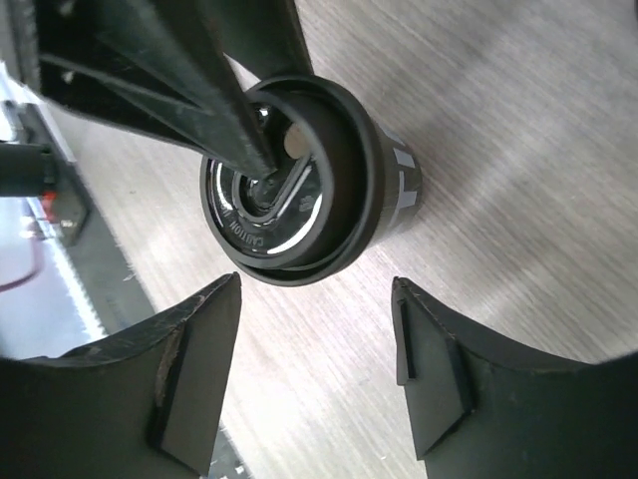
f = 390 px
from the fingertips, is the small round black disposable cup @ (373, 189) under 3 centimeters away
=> no
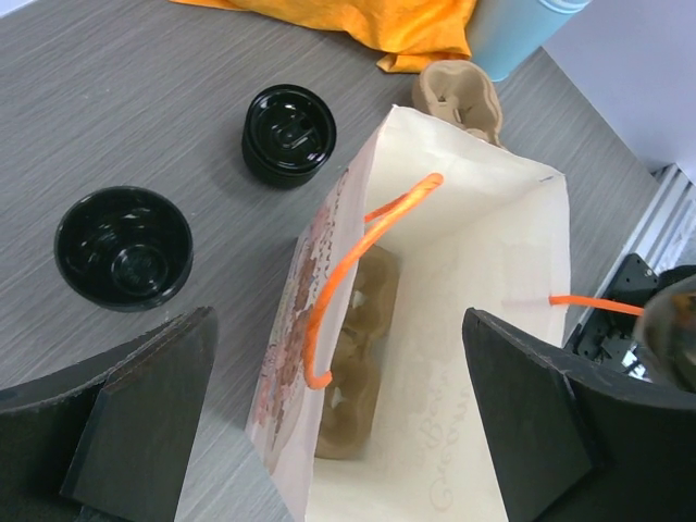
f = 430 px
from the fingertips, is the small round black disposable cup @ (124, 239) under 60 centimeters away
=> yes
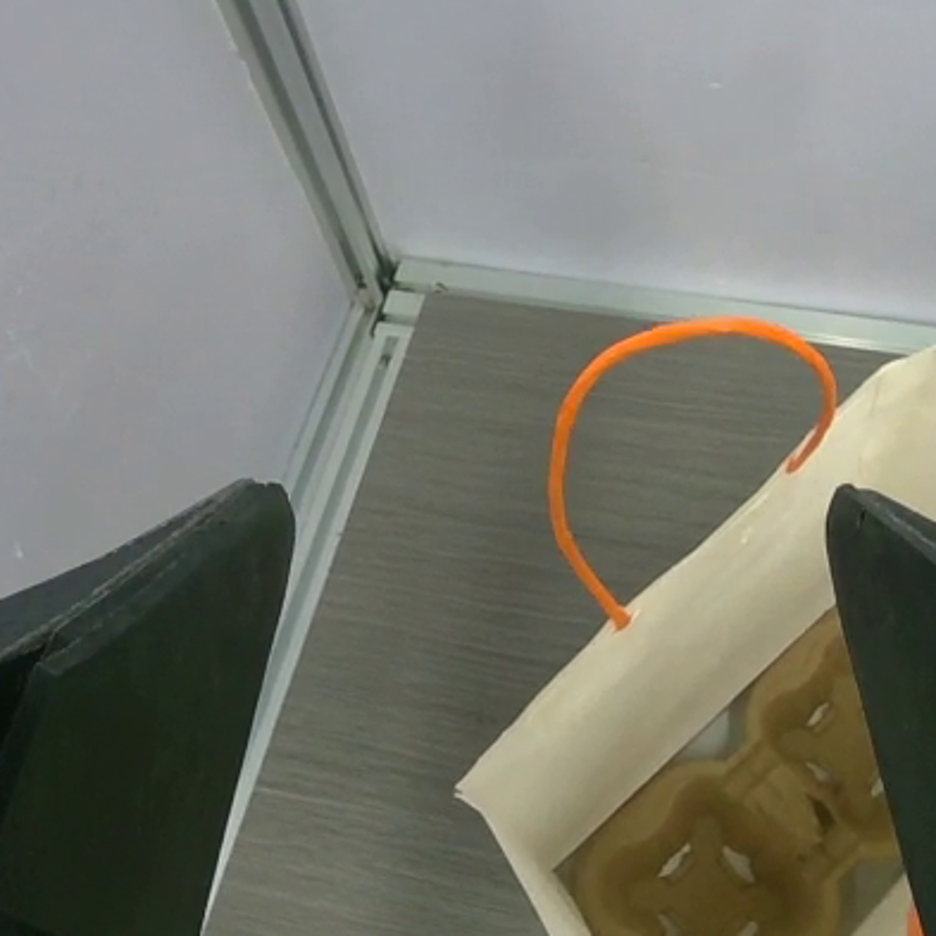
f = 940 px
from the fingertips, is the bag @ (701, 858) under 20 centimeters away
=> no
